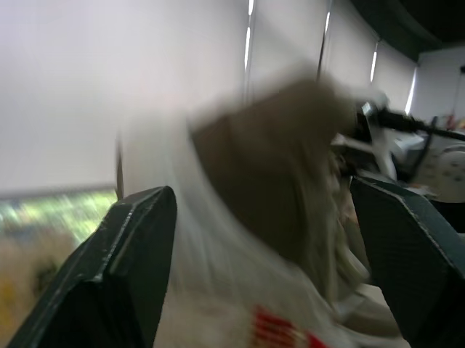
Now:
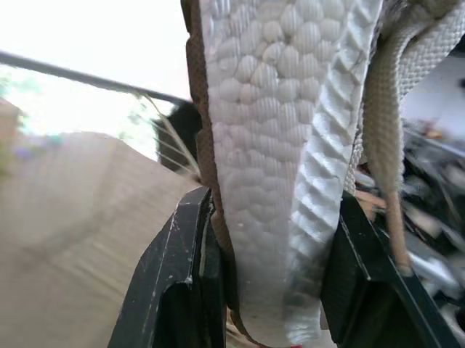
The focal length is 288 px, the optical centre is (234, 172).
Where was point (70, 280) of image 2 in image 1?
out of view
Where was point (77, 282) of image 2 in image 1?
out of view
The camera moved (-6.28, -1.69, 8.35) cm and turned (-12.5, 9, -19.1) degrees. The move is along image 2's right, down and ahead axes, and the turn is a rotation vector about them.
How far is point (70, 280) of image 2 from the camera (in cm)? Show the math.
Same point in image 1: out of view, so can't triangulate
Depth by eye ≈ 31.8 cm
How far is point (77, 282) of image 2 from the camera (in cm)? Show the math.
Same point in image 1: out of view, so can't triangulate
Depth by eye ≈ 32.1 cm
